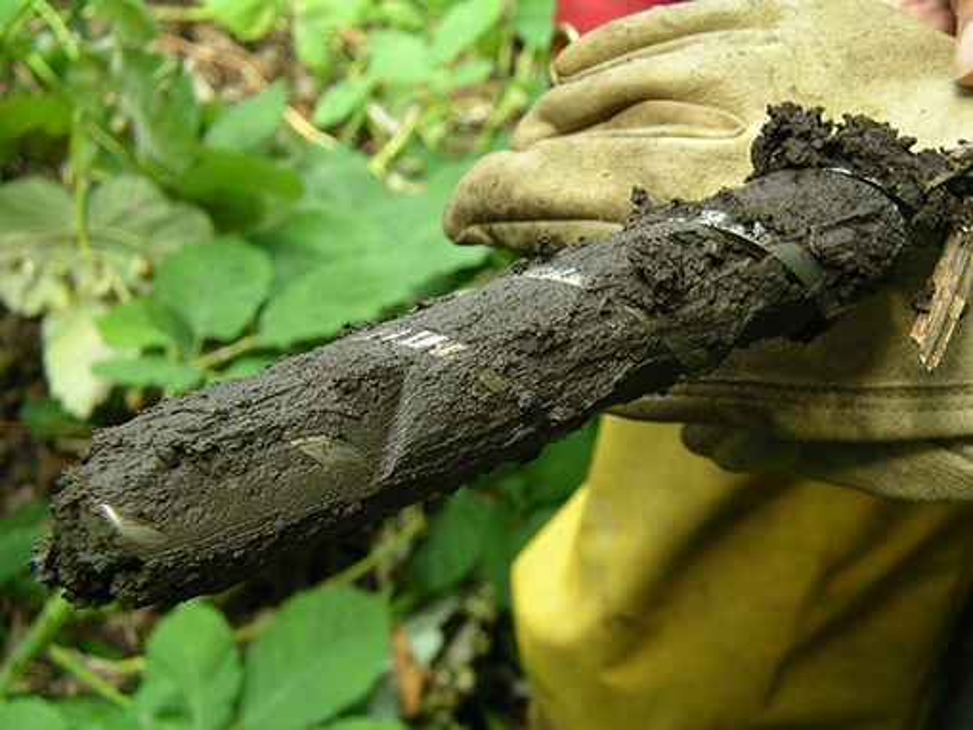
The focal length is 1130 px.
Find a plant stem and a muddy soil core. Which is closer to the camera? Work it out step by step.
Plant stem: pixel (81, 180), depth ≈ 57.8 cm
Muddy soil core: pixel (486, 365), depth ≈ 31.4 cm
Depths: 31.4 < 57.8
Closer: muddy soil core
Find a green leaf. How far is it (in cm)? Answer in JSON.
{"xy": [369, 264], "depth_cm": 53.3}
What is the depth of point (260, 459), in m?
0.298
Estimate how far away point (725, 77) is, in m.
0.378
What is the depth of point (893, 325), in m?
0.369
